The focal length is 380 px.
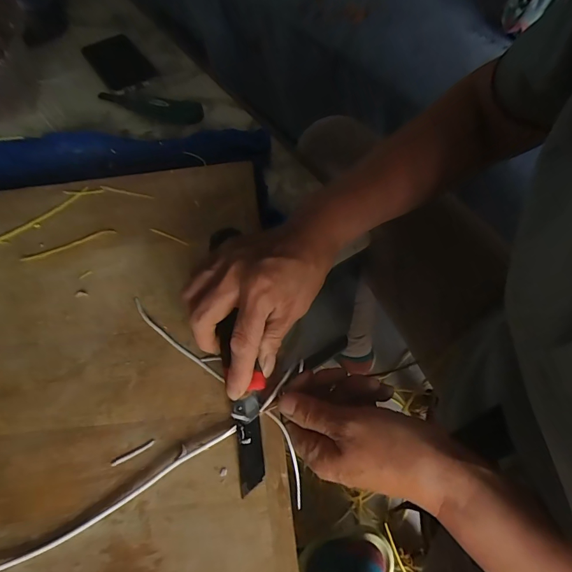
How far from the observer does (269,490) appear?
244 millimetres

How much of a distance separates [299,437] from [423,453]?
0.08m

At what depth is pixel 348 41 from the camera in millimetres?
693

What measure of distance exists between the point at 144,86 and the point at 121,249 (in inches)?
13.36

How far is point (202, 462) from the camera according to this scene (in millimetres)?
255

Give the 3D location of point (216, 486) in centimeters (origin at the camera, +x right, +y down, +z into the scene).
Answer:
(-4.5, 13.2, 24.9)

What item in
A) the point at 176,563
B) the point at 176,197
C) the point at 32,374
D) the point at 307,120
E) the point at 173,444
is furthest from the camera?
the point at 307,120

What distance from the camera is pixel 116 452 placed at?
264 mm

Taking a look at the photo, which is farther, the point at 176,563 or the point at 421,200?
the point at 421,200

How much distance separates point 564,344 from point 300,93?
74.1cm

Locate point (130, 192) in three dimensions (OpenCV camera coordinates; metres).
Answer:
(-0.166, -0.100, 0.403)

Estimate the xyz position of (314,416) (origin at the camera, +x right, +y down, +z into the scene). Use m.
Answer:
(0.019, 0.086, 0.248)

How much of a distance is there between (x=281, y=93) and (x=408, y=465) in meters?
0.75

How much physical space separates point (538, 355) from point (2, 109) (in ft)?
2.21

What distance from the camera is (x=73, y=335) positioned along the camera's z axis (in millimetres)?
318

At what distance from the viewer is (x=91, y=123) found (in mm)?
527

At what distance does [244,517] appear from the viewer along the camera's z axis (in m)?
0.24

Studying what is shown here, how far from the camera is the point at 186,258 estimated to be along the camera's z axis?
1.161 ft

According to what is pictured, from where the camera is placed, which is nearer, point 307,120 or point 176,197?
point 176,197

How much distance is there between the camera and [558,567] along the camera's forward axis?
0.19 metres

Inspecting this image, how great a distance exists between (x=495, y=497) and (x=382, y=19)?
2.537ft

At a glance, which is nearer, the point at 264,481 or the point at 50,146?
the point at 264,481

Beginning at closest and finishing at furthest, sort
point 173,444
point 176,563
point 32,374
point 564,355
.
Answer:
point 564,355 → point 176,563 → point 173,444 → point 32,374
